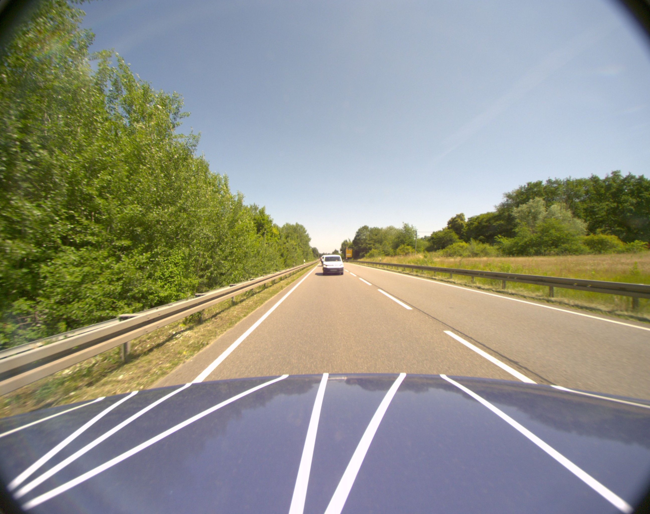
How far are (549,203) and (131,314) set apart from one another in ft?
219

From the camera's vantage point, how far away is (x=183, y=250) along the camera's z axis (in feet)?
31.0

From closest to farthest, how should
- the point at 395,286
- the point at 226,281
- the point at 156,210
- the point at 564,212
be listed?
the point at 156,210, the point at 226,281, the point at 395,286, the point at 564,212

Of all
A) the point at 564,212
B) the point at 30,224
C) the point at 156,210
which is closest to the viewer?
the point at 30,224

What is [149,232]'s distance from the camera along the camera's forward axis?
6656 millimetres

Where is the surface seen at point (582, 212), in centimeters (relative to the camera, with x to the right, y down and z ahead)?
(4796, -875, 4273)

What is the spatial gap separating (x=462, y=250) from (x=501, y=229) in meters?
24.3

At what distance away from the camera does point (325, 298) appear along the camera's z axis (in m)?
9.30

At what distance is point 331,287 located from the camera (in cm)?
1233

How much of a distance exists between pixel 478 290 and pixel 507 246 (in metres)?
35.8

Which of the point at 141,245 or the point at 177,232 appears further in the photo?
the point at 177,232

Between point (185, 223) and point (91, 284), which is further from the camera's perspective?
point (185, 223)

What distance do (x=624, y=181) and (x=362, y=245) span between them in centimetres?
5421

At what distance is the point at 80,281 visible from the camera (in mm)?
3970

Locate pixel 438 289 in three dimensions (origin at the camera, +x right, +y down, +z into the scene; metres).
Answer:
(5.29, 1.39, 10.77)

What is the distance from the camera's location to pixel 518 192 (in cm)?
5031

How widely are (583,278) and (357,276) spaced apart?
12033 millimetres

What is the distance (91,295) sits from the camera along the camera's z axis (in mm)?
4315

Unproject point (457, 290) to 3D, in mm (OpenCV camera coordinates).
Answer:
(5953, 1382, 10388)

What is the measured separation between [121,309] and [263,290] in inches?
255

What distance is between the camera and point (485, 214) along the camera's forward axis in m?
61.1

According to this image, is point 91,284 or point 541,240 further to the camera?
point 541,240

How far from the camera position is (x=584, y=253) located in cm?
3020
